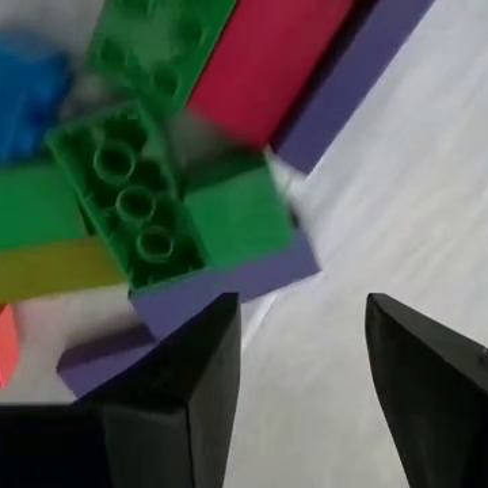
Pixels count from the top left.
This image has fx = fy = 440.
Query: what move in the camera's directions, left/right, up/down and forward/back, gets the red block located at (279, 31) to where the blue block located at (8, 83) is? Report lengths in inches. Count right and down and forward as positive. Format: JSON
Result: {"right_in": -3, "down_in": 1, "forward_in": 0}
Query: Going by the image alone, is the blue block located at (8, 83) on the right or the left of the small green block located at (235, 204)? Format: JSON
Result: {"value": "left"}
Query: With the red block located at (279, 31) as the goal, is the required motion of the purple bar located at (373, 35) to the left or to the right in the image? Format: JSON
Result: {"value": "left"}
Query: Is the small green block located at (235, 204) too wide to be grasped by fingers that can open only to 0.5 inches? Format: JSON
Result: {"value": true}
